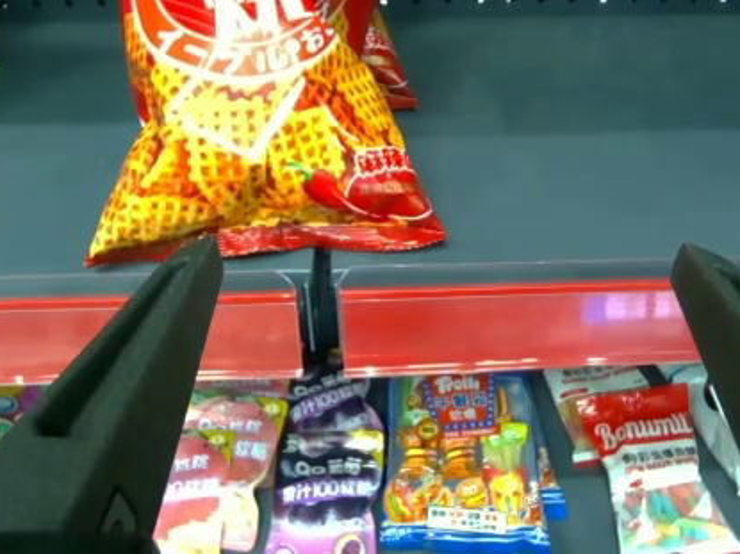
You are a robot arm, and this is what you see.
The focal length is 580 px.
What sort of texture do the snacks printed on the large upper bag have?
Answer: They have a crisscross, waffle-like lattice texture.
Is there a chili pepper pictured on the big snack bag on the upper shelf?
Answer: Yes, a red chili pepper is printed on its lower right side.
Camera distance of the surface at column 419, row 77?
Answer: 37.5 centimetres
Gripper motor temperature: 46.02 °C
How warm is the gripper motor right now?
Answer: The gripper motor is at 46.02 °C.
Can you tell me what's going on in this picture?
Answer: Two dark gripper fingers reach toward a store-style shelf with a large bag of snacks on the upper level and packets of gummy candy below.
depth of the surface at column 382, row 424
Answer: 57.8 centimetres
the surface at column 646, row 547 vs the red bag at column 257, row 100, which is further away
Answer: the surface at column 646, row 547
